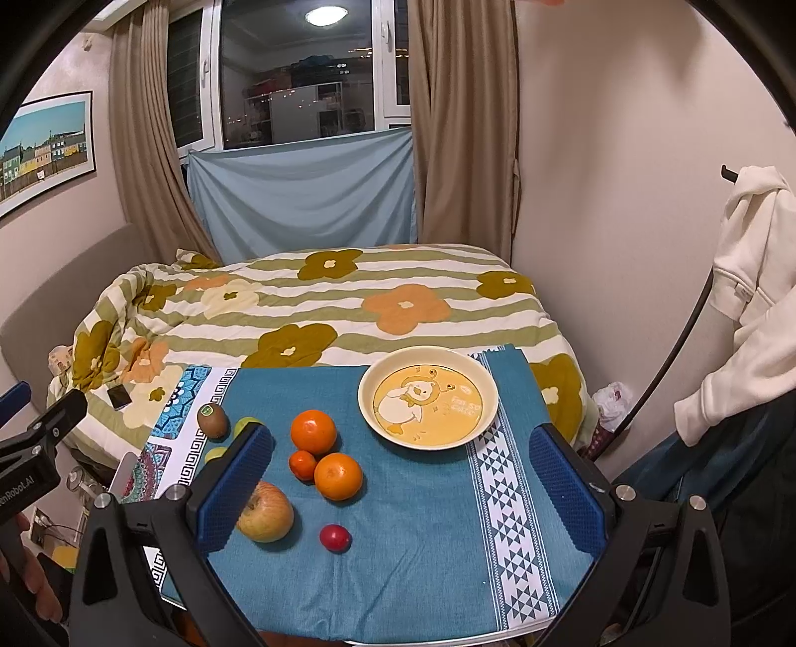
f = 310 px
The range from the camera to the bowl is 45.6 centimeters.
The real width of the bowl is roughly 20.0 centimeters.
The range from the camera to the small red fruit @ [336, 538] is 27.1 centimeters.
